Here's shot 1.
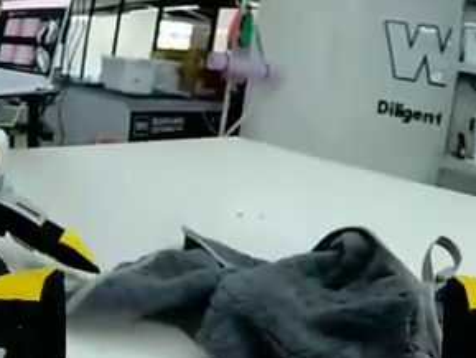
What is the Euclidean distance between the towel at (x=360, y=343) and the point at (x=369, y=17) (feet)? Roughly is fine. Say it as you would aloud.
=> nine feet
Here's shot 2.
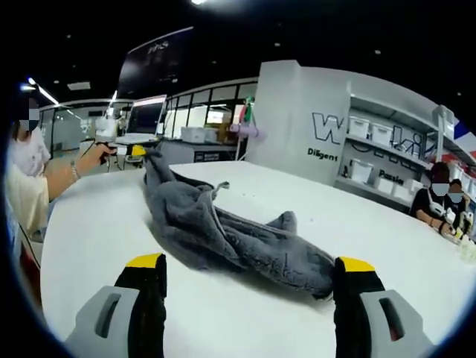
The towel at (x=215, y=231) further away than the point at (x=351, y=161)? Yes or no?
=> no
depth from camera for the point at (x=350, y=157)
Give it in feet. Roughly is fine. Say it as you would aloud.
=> seven feet
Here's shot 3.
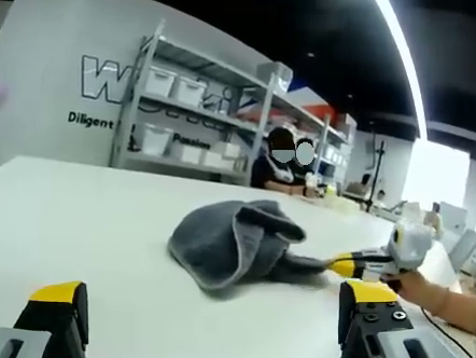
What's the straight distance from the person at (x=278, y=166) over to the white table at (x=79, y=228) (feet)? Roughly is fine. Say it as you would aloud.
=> five feet
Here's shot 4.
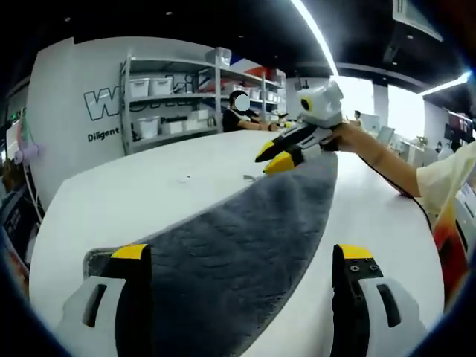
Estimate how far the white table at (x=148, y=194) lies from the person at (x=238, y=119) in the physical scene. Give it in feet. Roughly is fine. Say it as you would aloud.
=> five feet
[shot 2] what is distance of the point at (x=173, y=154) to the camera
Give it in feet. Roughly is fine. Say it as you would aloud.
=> eight feet
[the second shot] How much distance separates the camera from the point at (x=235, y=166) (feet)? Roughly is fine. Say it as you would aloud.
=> three feet
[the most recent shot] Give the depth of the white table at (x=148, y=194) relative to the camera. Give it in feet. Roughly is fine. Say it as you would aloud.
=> one foot
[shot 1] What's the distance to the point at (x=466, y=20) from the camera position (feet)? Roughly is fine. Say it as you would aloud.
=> six feet
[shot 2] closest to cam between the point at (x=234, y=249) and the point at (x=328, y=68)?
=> the point at (x=234, y=249)
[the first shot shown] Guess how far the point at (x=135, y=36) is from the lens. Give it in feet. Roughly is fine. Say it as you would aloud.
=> sixteen feet
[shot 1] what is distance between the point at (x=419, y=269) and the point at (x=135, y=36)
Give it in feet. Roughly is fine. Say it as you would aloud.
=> eighteen feet
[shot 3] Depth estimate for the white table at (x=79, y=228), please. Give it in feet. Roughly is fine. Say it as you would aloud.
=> one foot
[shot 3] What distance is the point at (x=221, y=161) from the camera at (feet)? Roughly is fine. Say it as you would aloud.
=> eight feet
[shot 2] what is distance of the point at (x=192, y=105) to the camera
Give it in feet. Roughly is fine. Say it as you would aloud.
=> sixteen feet
